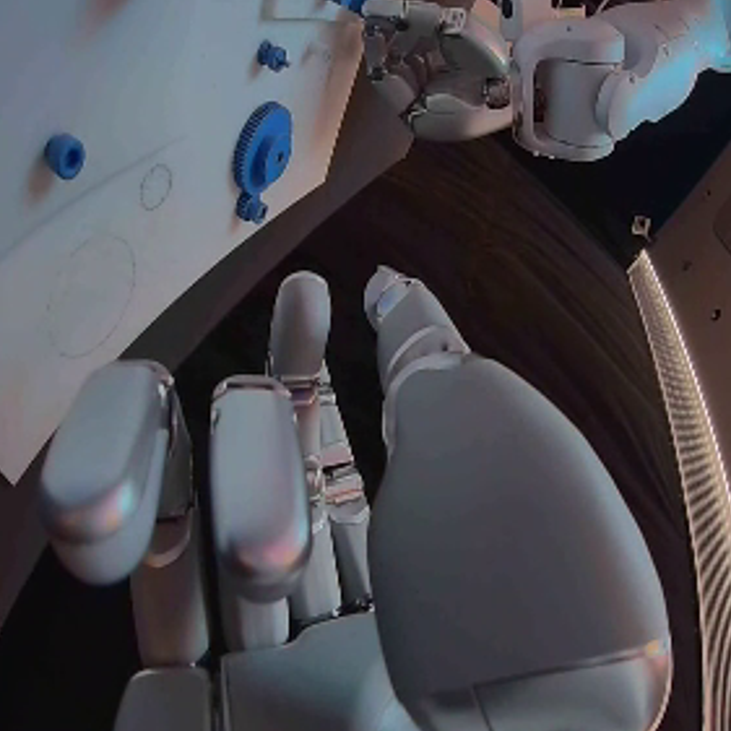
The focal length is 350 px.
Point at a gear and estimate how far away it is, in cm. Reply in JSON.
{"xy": [264, 144], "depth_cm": 21.9}
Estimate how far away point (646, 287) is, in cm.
214.7
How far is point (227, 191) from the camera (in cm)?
23.2
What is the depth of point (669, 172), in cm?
213.6
